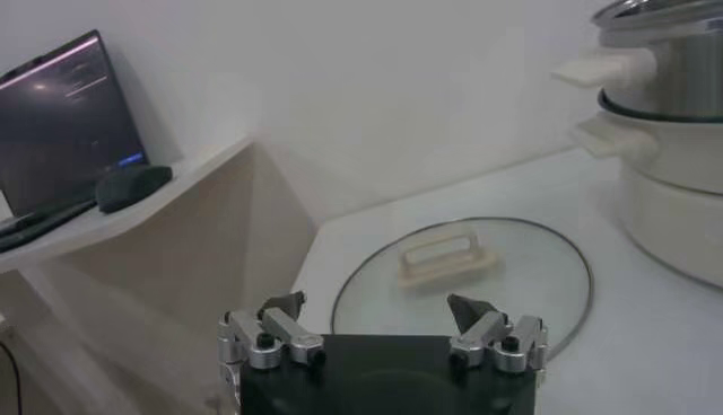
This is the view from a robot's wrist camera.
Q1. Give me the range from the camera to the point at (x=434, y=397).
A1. 12.6 cm

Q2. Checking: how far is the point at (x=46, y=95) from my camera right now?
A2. 65.5 cm

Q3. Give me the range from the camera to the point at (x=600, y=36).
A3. 31.3 cm

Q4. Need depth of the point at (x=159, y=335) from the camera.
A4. 91.6 cm

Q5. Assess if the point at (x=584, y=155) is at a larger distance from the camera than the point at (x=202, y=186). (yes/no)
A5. No

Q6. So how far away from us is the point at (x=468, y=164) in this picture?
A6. 64.4 cm

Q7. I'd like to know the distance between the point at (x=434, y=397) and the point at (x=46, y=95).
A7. 83.4 cm

